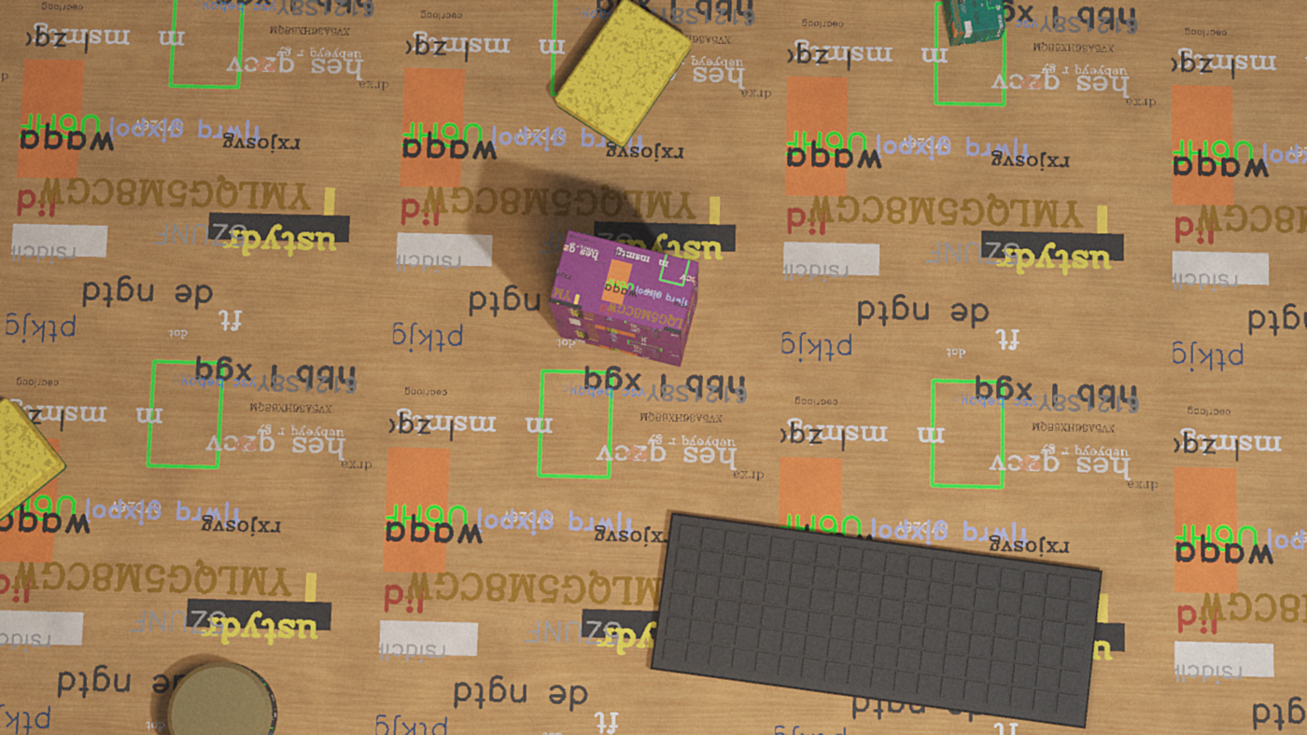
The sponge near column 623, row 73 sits one hundred ninety-eight centimetres from the camera.
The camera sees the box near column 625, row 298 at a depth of one hundred eighty-one centimetres.
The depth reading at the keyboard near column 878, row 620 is one hundred ninety-two centimetres.
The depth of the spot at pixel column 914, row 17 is two hundred one centimetres.
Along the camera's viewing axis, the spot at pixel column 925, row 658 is one hundred ninety-one centimetres out.
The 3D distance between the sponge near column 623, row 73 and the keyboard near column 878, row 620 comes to fifty-one centimetres.
